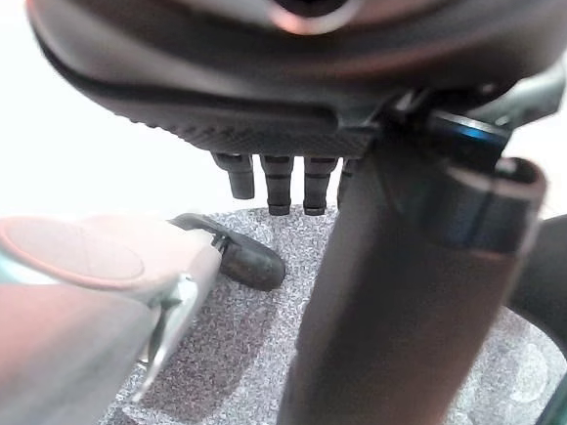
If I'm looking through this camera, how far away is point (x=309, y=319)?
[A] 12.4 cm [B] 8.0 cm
B
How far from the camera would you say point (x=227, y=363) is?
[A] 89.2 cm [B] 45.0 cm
B
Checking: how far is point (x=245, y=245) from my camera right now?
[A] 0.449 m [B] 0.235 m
A
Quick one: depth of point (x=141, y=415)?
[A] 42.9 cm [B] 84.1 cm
A
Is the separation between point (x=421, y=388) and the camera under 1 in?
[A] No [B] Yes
A
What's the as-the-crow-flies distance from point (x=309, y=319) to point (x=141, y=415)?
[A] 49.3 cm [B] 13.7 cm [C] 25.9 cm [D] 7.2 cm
A
